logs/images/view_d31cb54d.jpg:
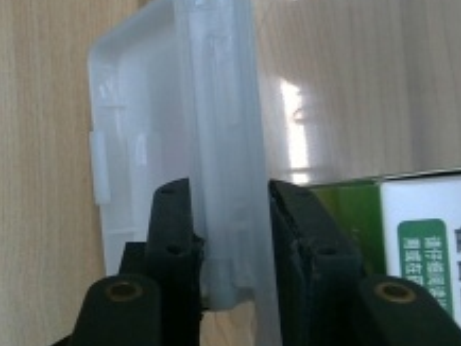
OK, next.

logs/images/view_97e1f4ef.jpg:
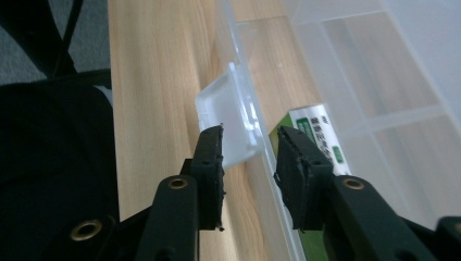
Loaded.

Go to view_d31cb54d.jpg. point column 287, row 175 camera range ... 18.1 centimeters.
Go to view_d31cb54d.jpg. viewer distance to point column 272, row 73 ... 18.2 centimeters.
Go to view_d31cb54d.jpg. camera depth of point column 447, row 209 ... 8.8 centimeters.
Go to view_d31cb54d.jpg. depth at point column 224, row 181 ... 7.9 centimeters.
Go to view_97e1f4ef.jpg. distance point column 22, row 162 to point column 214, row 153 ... 29.9 centimeters.
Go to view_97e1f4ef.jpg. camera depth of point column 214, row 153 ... 8.1 centimeters.
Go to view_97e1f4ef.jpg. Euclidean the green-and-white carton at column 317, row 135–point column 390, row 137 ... 16.3 centimeters.
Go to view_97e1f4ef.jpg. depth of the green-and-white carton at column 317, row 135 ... 15.8 centimeters.
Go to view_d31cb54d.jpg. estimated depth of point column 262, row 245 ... 8.0 centimeters.
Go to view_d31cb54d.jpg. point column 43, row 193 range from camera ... 17.1 centimeters.
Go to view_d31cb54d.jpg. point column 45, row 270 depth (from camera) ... 17.0 centimeters.
